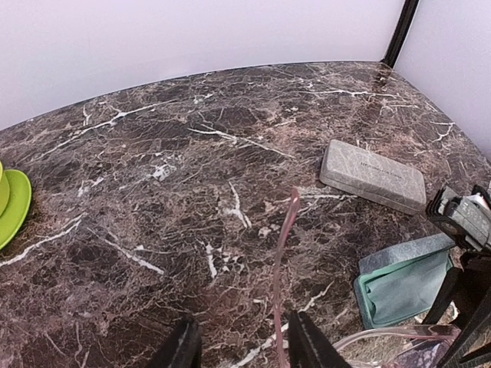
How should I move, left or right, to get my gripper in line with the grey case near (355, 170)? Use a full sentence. Aligning the TCP with the grey case near (355, 170) requires a shift to the right.
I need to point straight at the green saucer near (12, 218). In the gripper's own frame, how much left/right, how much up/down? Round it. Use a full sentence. To center the green saucer near (12, 218) on the tool axis, the gripper moves 31 centimeters left and 6 centimeters down.
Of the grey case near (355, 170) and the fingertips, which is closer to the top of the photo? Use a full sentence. The grey case near (355, 170) is closer to the top edge than the fingertips.
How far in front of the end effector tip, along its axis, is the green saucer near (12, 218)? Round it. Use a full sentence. Measured along the approach axis, the fingertips are short of the green saucer near (12, 218) by 16 centimeters.
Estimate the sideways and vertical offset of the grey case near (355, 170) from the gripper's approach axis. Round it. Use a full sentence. Aligning the claw with the grey case near (355, 170) in the gripper's frame takes 15 centimeters right and 3 centimeters down.
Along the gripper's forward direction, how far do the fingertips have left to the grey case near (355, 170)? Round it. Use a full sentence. For the fingertips to be even with the grey case near (355, 170), the arm must advance 24 centimeters.
